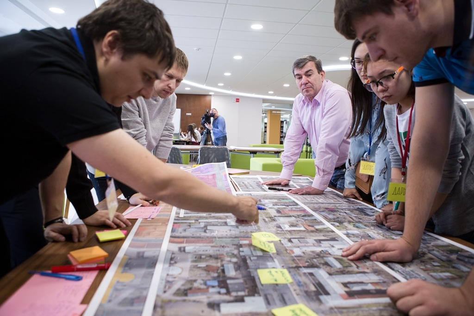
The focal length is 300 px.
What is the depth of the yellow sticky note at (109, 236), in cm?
87.4
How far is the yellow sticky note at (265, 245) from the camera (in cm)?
82.8
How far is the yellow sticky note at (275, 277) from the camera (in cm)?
66.7
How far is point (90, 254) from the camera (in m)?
0.727
